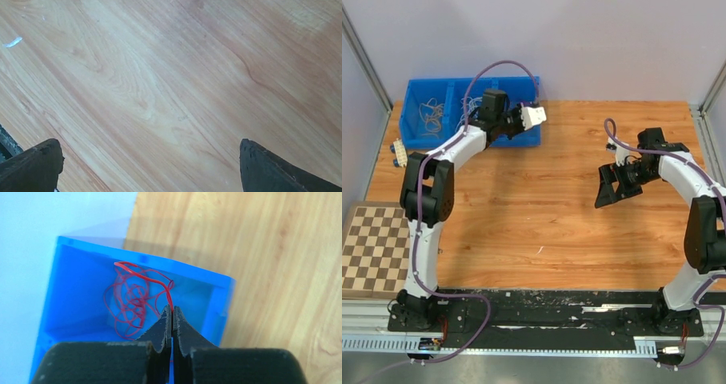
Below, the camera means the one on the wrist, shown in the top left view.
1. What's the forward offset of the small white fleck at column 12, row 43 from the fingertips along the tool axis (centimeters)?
The forward offset of the small white fleck at column 12, row 43 from the gripper's fingertips along the gripper's pointing direction is 16.6 cm.
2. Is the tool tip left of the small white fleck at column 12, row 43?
No.
